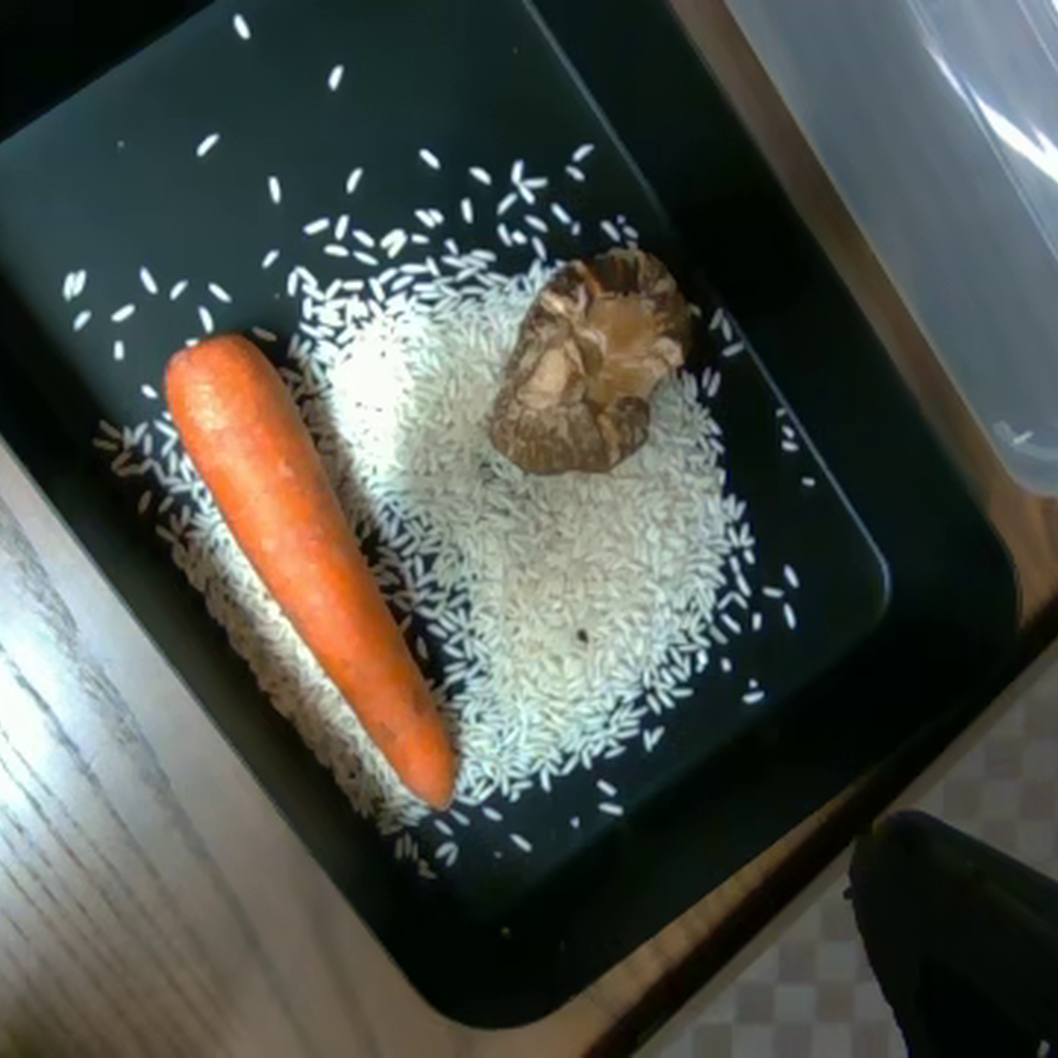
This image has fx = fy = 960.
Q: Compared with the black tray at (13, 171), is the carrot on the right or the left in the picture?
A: right
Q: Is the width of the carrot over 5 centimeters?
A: nope
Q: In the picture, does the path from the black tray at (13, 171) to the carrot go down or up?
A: down
